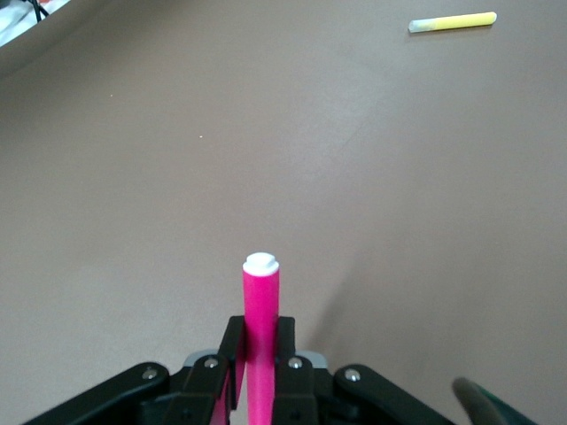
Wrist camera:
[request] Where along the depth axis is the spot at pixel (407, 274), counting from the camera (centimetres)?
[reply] 35.0 centimetres.
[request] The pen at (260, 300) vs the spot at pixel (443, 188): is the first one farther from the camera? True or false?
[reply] False.
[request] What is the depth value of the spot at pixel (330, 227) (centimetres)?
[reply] 36.8 centimetres.
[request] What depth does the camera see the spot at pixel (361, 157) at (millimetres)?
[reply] 405 millimetres.
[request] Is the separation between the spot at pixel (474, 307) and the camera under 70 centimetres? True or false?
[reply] True.
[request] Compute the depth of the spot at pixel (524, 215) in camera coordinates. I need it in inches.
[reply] 15.0 inches.
